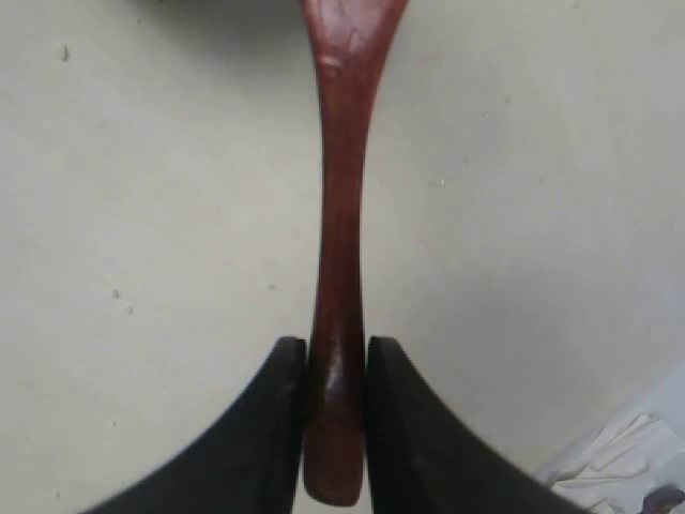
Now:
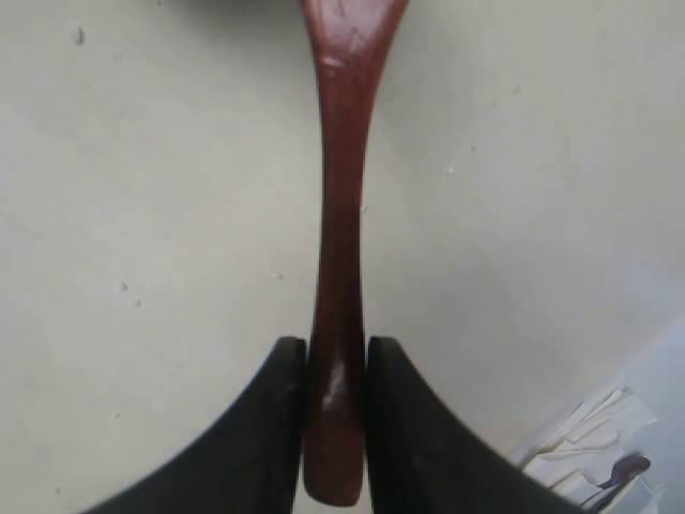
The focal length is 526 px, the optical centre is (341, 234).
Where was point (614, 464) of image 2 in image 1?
[645, 496]
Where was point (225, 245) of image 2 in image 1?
[216, 256]
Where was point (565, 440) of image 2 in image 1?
[588, 467]
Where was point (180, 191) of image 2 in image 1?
[169, 201]
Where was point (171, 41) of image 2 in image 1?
[155, 56]
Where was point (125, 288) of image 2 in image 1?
[118, 296]
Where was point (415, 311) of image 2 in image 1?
[417, 326]
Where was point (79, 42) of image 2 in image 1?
[65, 58]
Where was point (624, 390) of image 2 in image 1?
[651, 415]
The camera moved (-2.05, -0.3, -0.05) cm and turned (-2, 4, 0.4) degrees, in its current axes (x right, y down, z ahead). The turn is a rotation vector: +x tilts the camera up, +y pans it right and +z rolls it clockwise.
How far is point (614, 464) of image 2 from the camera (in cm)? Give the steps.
Same point in image 1: (645, 496)
Lens distortion: small
Corrected for the turn = (645, 496) rotated by (2, -4, -0.4) degrees = (595, 463)
Disparity in x = 595 - 614 = -19 px
Pixels from centre = 595 - 341 = 254 px
Depth = (focal length * move right - pixels from centre * move ahead) / disparity = (526 * (-2.05) - 254 * (-0.05)) / (-19) = (-1078.3 - (-12.7)) / (-19) = -1065.6 / (-19) = 56.1 cm
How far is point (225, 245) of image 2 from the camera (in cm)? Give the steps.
Same point in image 1: (216, 256)
Lens distortion: small
Corrected for the turn = (216, 256) rotated by (2, -4, -0.4) degrees = (177, 239)
Disparity in x = 177 - 225 = -48 px
Pixels from centre = 177 - 341 = -164 px
Depth = (focal length * move right - pixels from centre * move ahead) / disparity = (526 * (-2.05) - (-164) * (-0.05)) / (-48) = (-1078.3 - 8.2) / (-48) = -1086.5 / (-48) = 22.6 cm
